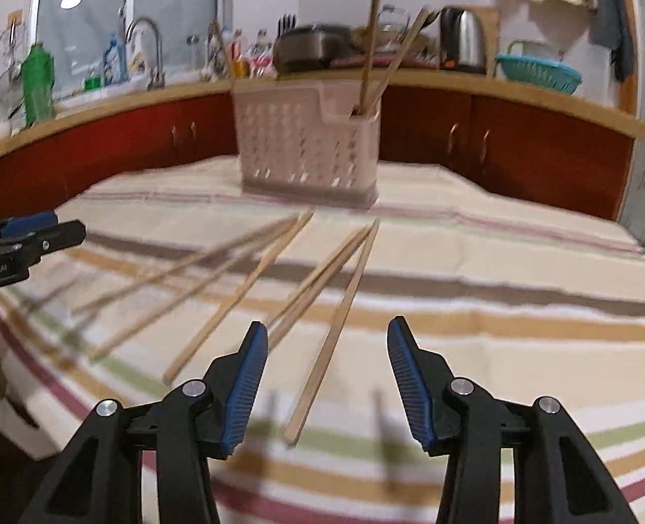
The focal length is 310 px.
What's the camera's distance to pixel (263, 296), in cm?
The camera is 22.9 cm from pixel (263, 296).
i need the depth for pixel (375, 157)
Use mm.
It's roughly 348 mm from the lens.
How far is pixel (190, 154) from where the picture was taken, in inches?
Roughly 34.8 in from the viewpoint.
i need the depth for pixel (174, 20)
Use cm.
Depth: 114.6 cm.
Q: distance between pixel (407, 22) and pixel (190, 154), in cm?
About 84.2 cm.
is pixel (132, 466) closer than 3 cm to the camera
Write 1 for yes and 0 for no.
0
